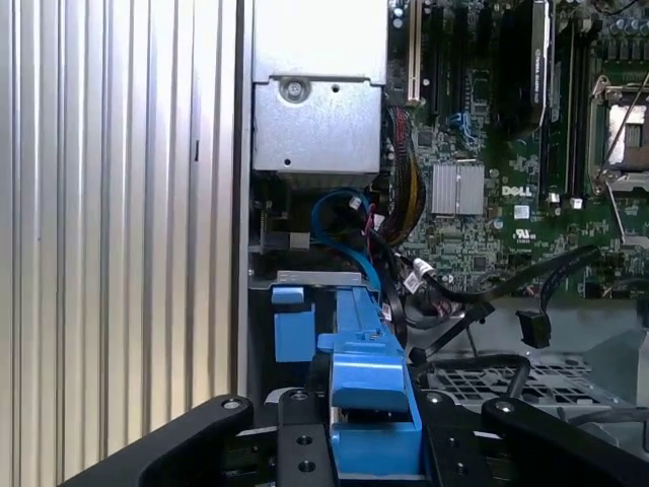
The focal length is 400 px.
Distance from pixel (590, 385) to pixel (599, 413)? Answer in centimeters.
Straight line: 8.0 cm.

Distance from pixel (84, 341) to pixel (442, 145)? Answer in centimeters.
Straight line: 36.5 cm.

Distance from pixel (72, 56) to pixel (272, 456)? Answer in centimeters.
Straight line: 39.9 cm.

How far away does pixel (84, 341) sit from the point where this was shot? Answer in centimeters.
36.4 cm, roughly.

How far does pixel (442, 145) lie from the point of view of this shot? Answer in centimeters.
Its depth is about 34.1 cm.

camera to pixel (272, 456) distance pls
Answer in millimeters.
102 mm or so.

